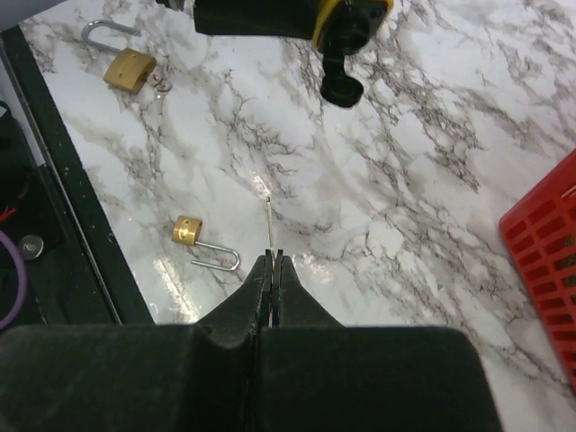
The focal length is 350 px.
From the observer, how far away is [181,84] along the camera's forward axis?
0.458 metres

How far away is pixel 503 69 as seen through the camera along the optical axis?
44.3 cm

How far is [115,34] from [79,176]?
21.5cm

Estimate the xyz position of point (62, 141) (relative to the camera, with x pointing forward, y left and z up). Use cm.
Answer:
(44.5, 29.0, 9.7)

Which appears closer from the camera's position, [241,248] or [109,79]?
[241,248]

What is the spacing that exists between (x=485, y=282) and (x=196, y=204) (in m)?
0.324

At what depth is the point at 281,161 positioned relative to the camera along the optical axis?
0.418 m

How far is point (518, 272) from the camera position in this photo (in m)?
0.366

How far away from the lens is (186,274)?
38.3cm

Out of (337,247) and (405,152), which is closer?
(337,247)

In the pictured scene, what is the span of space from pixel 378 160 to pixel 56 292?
389 millimetres

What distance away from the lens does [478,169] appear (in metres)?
0.403

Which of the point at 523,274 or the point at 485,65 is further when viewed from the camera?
the point at 485,65

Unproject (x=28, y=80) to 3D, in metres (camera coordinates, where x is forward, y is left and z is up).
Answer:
(0.476, 0.357, 0.187)

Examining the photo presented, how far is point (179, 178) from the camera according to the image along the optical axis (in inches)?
16.43

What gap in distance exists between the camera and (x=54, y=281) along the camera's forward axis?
1.267 feet

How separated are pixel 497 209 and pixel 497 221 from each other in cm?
1.5

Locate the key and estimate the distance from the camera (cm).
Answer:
(270,226), 38.9 cm
